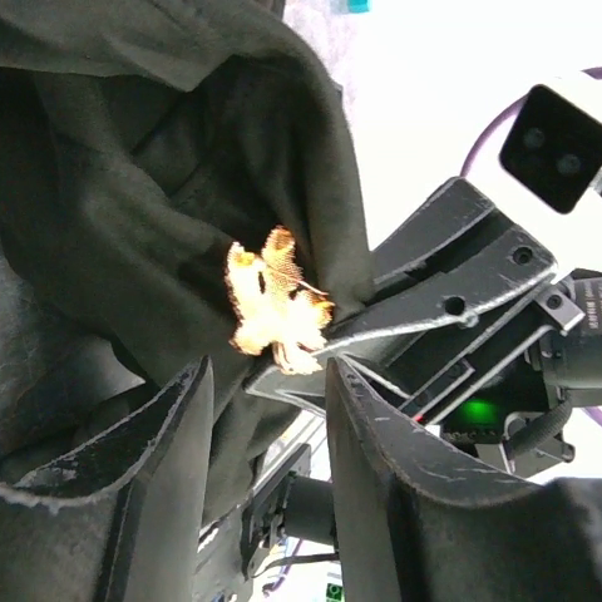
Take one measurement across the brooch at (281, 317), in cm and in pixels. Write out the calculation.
Physical span: about 4.3 cm
Opposite edges: (274, 229), (286, 374)
Span in the image = sqrt((286 - 274)^2 + (374 - 229)^2) = 145 px
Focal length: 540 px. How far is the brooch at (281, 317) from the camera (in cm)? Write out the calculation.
Distance = focal length * physical span / span in the image = 540 * 4.3 / 145 = 16.0 cm
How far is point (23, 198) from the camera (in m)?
0.18
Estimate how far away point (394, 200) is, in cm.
79.9
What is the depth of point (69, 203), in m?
0.16
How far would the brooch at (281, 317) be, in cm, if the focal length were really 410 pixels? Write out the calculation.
Distance = focal length * physical span / span in the image = 410 * 4.3 / 145 = 12.2 cm
